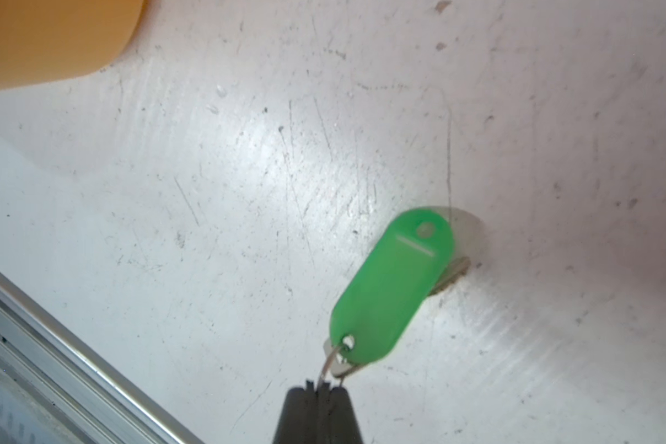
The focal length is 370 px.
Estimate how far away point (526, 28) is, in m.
0.097
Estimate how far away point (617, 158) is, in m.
0.099
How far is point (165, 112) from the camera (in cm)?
14.4
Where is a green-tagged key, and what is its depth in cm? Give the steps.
Pixel: (407, 262)
Edges: (361, 266), (419, 305)
Span in pixels = sqrt((419 - 361)**2 + (305 - 266)**2) = 70 px
True span ~ 2.1 cm
Depth = focal length * true span / span in pixels = 370 * 2.1 / 70 = 11.1 cm
